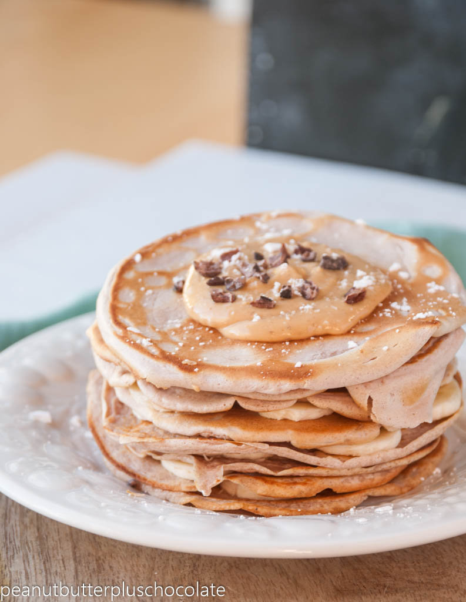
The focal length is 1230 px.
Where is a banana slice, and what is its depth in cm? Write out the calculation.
Position in the image: (368, 446)
Endpoints: (322, 451), (400, 437)
Size in pixels = √((400 − 322)² + (451 − 437)²) = 79 px
True size ≈ 2.8 cm
Depth = focal length × true size ÷ size in pixels = 1230 × 2.8 ÷ 79 = 43.6 cm
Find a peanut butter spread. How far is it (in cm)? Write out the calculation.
Position in the image: (282, 290)
Endpoints: (182, 290), (390, 288)
Size in pixels = √((390 − 182)² + (290 − 288)²) = 208 px
True size ≈ 7.6 cm
Depth = focal length × true size ÷ size in pixels = 1230 × 7.6 ÷ 208 = 44.9 cm
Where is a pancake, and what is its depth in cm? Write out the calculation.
Position in the image: (223, 447)
Endpoints: (94, 420), (437, 438)
Size in pixels = √((437 − 94)² + (438 − 420)²) = 343 px
True size ≈ 12.2 cm
Depth = focal length × true size ÷ size in pixels = 1230 × 12.2 ÷ 343 = 43.7 cm
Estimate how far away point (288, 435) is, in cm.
42.6
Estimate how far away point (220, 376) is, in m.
0.41
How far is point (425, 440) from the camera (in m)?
0.45
